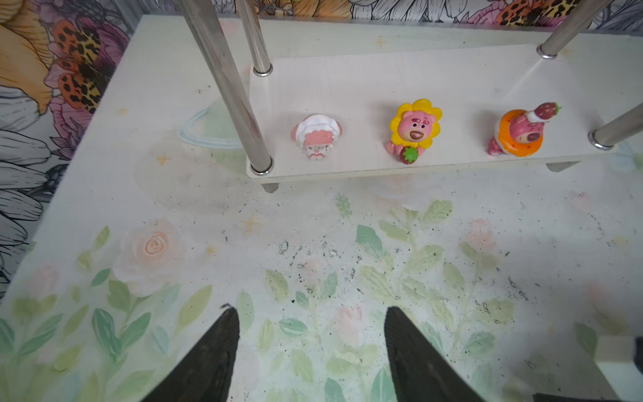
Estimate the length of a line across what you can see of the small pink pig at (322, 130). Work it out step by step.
Real size ≈ 4.7 cm
Edge pixels: (302, 148), (334, 120)
Apparent size = √((334 − 302)² + (148 − 120)²) = 43 px
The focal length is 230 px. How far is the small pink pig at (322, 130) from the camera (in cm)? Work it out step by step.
Depth = focal length × real size / apparent size = 230 × 4.7 / 43 = 25.1 cm
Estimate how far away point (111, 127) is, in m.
0.396
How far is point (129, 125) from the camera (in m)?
0.397
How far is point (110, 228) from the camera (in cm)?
33.2
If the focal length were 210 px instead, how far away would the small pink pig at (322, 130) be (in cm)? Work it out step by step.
Depth = focal length × real size / apparent size = 210 × 4.7 / 43 = 23.0 cm
